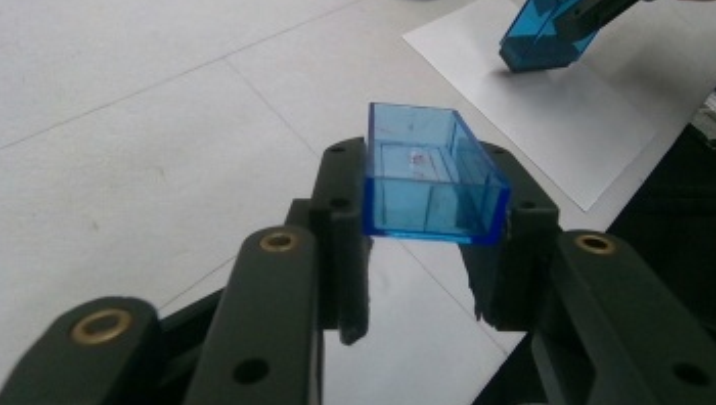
Of the pair the point at column 416, row 375 and the point at column 64, row 1, the one farther out is the point at column 64, row 1.
Going straight from the point at column 416, row 375 to the point at column 221, row 246 covers 9.4 cm.
The camera is separated from the point at column 356, row 266 by 8.5 cm.
Between the point at column 567, row 187 and the point at column 692, row 88, the one more in the foreground is the point at column 567, row 187.
The point at column 221, row 246 lies at roughly 18.3 cm from the camera.
